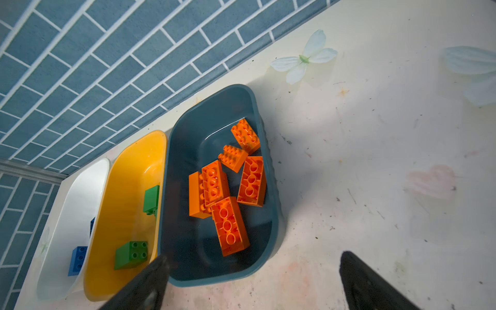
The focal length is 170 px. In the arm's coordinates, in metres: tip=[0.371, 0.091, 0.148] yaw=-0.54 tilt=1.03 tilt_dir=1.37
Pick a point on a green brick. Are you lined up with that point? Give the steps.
Green brick: at (131, 254)
Spot straight below the gripper: (307, 259)
Offset right in the image ≈ -0.277 m
Offset up in the image ≈ 0.007 m
Image right, in the arm's axes = (cos(yaw), sin(yaw)) = (cos(-0.54), sin(-0.54)) = (0.858, -0.514)
Image up, in the arm's axes = (-sin(yaw), cos(yaw)) = (0.514, 0.858)
Move = offset right × image right + offset up × image up = -0.277 × (0.858, -0.514) + 0.007 × (0.514, 0.858) = (-0.234, 0.148) m
New position = tip + move = (0.371, 0.091) + (-0.234, 0.148) = (0.137, 0.239) m
Distance to move = √((-0.234)² + 0.148²) = 0.277 m
Lined up (within 0.02 m)? 0.277 ≥ 0.02, so no
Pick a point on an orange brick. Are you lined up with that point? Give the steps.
Orange brick: at (226, 213)
Spot straight below the gripper: (307, 259)
Offset right in the image ≈ -0.096 m
Offset up in the image ≈ 0.052 m
Image right, in the arm's axes = (cos(yaw), sin(yaw)) = (cos(-0.54), sin(-0.54)) = (0.858, -0.514)
Image up, in the arm's axes = (-sin(yaw), cos(yaw)) = (0.514, 0.858)
Move = offset right × image right + offset up × image up = -0.096 × (0.858, -0.514) + 0.052 × (0.514, 0.858) = (-0.056, 0.094) m
New position = tip + move = (0.371, 0.091) + (-0.056, 0.094) = (0.315, 0.185) m
Distance to move = √((-0.056)² + 0.094²) = 0.109 m
Lined up (within 0.02 m)? 0.109 ≥ 0.02, so no
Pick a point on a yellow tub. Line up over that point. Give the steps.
Yellow tub: at (124, 224)
Spot straight below the gripper: (307, 259)
Offset right in the image ≈ -0.335 m
Offset up in the image ≈ 0.058 m
Image right, in the arm's axes = (cos(yaw), sin(yaw)) = (cos(-0.54), sin(-0.54)) = (0.858, -0.514)
Image up, in the arm's axes = (-sin(yaw), cos(yaw)) = (0.514, 0.858)
Move = offset right × image right + offset up × image up = -0.335 × (0.858, -0.514) + 0.058 × (0.514, 0.858) = (-0.258, 0.222) m
New position = tip + move = (0.371, 0.091) + (-0.258, 0.222) = (0.113, 0.313) m
Distance to move = √((-0.258)² + 0.222²) = 0.340 m
Already lined up (within 0.02 m)? 0.340 ≥ 0.02, so no
